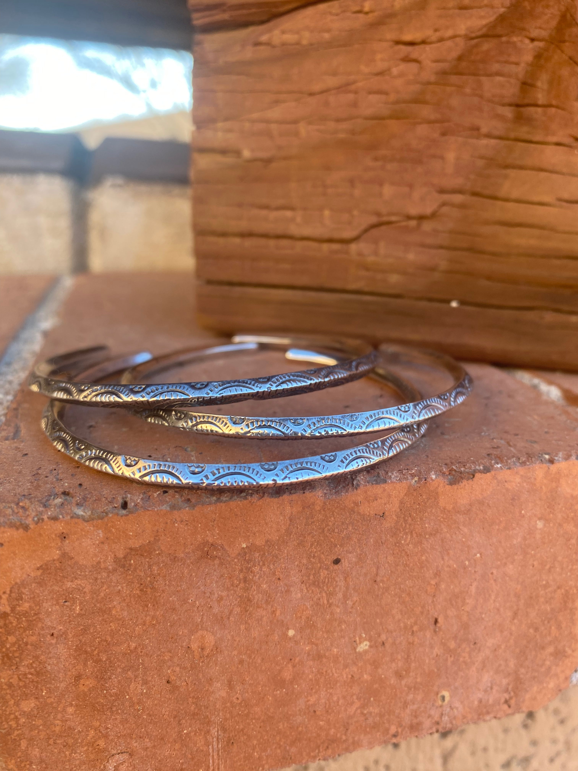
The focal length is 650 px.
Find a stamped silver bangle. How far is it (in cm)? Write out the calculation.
Position in the image: (226, 469)
Opposite edges: (51, 441), (411, 444)
Span in pixels = sqrt((411 - 51)**2 + (444 - 441)**2) = 360 px
True span ~ 6.0 cm
Distance from the camera = focal length * true span / span in pixels = 650 * 6.0 / 360 = 10.8 cm
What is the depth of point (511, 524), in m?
0.117
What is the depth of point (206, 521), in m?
0.104
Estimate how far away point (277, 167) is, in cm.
15.4
